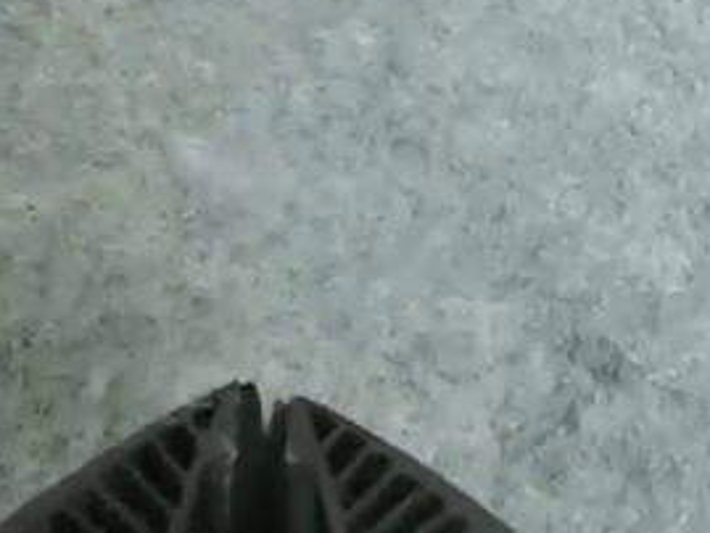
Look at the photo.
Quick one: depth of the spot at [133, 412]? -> 19.1 cm.
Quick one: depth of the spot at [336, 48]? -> 24.7 cm.
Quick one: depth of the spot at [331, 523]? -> 10.8 cm.
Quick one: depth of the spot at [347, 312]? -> 22.2 cm.
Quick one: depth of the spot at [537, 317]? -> 24.7 cm.
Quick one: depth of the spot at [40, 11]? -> 21.2 cm.
